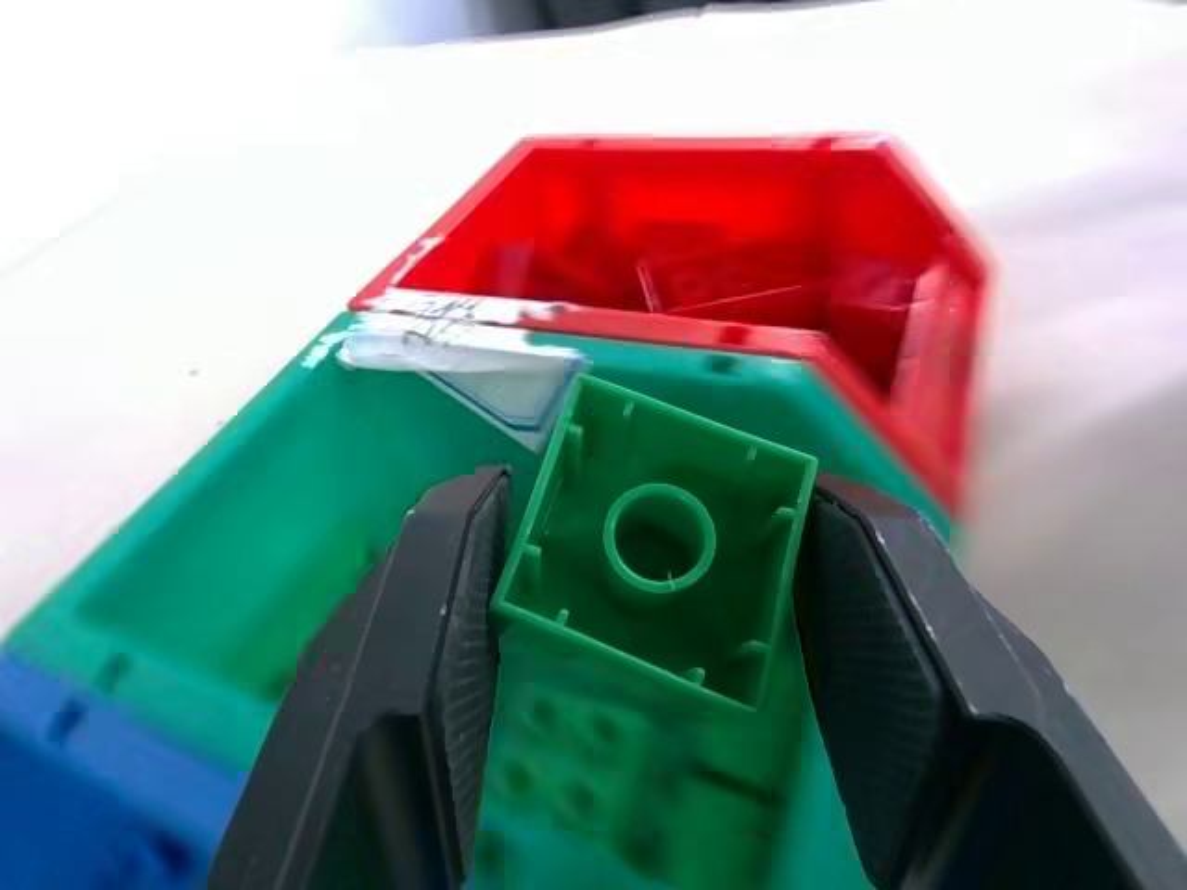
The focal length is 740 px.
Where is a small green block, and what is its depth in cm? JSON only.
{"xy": [653, 560], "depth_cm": 9.6}
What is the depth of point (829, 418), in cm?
14.7
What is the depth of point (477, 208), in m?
0.234
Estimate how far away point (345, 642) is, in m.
0.064
